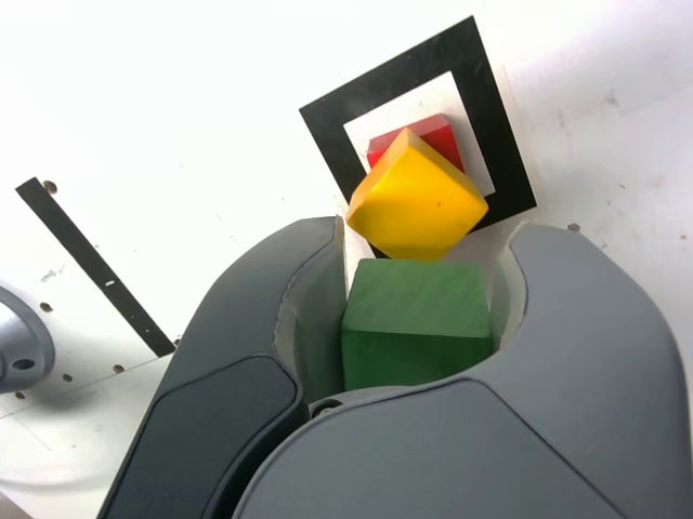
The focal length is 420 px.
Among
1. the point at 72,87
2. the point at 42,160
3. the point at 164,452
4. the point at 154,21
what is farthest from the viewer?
the point at 42,160

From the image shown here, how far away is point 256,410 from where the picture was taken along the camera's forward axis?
6.7 centimetres

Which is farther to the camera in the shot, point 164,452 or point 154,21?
point 154,21

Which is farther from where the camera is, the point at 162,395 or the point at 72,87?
the point at 72,87

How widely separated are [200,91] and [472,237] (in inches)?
6.91

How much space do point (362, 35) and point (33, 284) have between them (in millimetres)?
285

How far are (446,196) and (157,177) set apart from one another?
7.18 inches

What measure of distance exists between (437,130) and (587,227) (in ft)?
0.39

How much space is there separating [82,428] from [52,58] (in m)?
0.31

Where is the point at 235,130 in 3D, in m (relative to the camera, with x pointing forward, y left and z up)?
(0.238, 0.061, 0.073)

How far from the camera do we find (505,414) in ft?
0.19

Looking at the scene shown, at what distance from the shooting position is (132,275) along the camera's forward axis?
29.1cm

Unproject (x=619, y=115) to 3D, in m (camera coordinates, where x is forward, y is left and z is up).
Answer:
(0.213, -0.141, 0.074)

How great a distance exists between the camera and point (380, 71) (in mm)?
216

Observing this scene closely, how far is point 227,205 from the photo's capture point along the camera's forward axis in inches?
10.22

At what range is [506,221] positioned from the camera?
24.5 cm

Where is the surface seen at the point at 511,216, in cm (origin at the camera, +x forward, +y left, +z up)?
(24.3, -9.7, 2.5)

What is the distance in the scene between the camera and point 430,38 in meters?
0.21

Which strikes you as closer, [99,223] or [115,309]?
[99,223]

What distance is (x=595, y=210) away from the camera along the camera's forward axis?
0.24 metres

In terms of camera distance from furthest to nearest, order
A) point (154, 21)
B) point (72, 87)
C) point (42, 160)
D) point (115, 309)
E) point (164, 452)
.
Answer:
1. point (115, 309)
2. point (42, 160)
3. point (72, 87)
4. point (154, 21)
5. point (164, 452)

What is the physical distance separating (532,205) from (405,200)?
0.374 ft

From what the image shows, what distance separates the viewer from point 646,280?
25.2 cm
